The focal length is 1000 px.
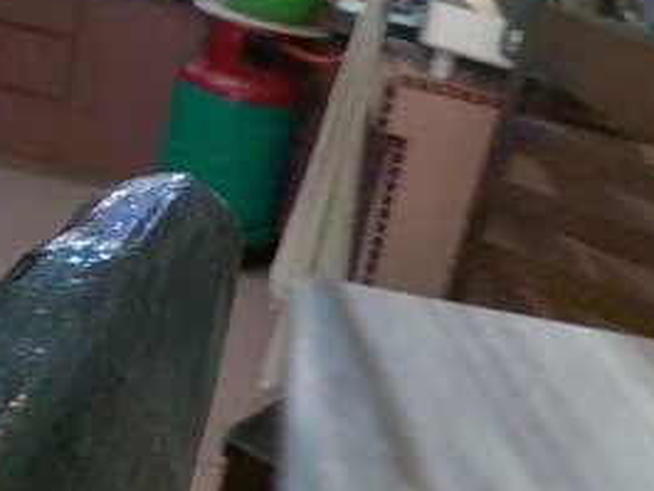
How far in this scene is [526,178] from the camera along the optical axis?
45.13 inches

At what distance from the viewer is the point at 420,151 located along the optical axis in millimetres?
1200

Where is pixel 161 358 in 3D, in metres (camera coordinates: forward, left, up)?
(0.083, 0.013, -0.009)

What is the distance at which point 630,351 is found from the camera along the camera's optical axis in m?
0.496

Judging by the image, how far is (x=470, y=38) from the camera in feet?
3.888

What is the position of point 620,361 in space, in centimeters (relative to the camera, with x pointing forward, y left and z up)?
(48.2, -14.5, -5.8)

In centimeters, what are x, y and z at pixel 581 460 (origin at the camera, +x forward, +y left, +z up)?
(38.3, -9.9, -8.4)

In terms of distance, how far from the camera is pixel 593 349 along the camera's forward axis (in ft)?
1.605

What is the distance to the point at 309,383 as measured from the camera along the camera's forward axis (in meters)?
0.399

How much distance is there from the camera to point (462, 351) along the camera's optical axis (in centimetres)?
45.5

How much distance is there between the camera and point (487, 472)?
36.0 centimetres

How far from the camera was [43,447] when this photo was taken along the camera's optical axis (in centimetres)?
6.4
